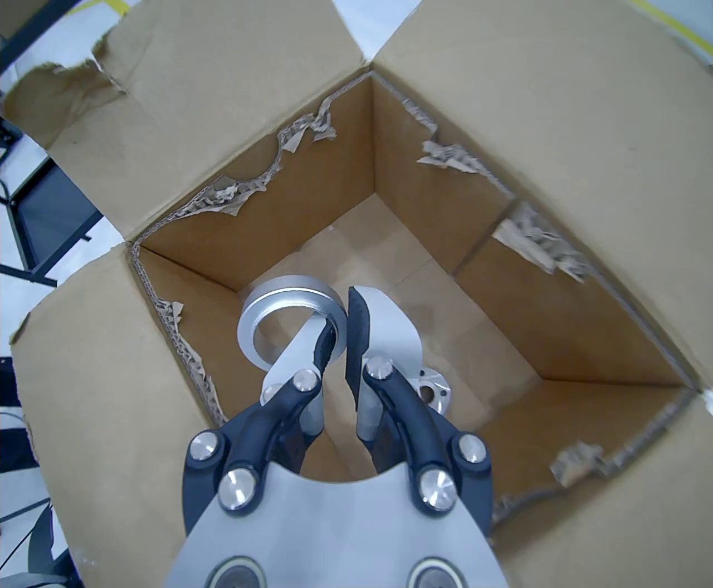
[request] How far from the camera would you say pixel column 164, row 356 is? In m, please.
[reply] 0.174 meters
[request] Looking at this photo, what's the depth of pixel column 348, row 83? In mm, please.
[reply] 206 millimeters
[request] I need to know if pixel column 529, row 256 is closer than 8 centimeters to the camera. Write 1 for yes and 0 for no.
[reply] 0
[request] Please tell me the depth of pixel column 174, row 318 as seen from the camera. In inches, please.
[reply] 7.5 inches
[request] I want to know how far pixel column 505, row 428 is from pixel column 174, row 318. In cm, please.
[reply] 29.1 centimeters
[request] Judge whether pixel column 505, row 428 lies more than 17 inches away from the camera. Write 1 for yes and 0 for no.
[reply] 0
